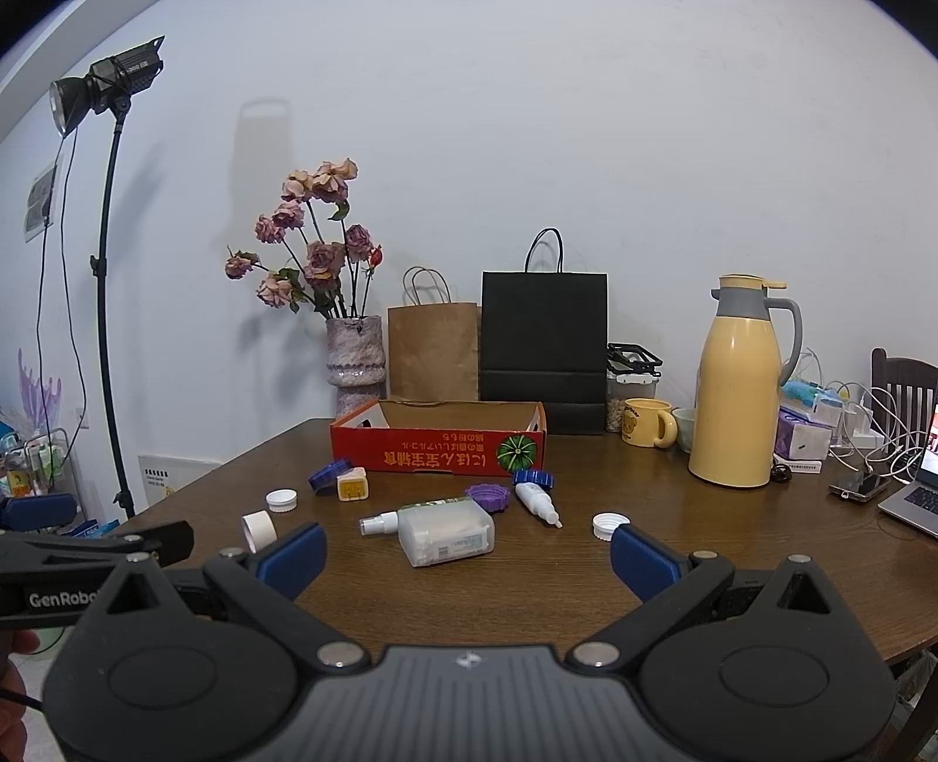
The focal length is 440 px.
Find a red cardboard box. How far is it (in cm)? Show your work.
Position in the image: (454, 438)
Edge pixels: (330, 436), (544, 439)
Size in the image = √((544 − 330)² + (439 − 436)²) = 214 px
Real size ≈ 32.6 cm
Depth = focal length × real size / size in the image = 440 × 32.6 / 214 = 67.0 cm
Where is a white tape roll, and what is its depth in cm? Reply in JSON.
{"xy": [258, 527], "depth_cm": 39.2}
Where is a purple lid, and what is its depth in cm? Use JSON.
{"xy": [499, 496], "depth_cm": 52.3}
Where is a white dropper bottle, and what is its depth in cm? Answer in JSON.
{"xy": [529, 493], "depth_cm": 51.9}
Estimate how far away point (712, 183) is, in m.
0.802
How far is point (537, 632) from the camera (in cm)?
30.8
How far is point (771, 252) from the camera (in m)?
0.819
